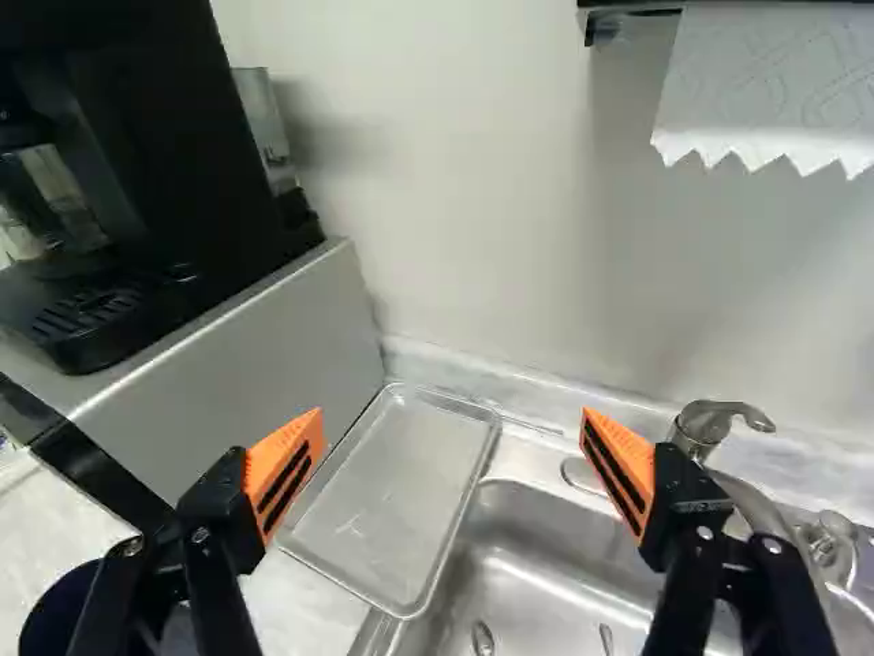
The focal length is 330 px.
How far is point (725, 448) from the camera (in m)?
0.478
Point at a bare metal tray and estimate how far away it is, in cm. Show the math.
Pixel: (380, 509)
Endpoints: (344, 586), (440, 393)
Apparent span = sqrt((440 - 344)**2 + (586 - 393)**2) = 216 px
Actual span ~ 32.7 cm
Depth = focal length * actual span / apparent span = 330 * 32.7 / 216 = 50.0 cm
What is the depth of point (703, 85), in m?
0.160
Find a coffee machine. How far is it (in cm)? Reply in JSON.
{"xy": [144, 212], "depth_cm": 26.8}
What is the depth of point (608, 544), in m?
0.494
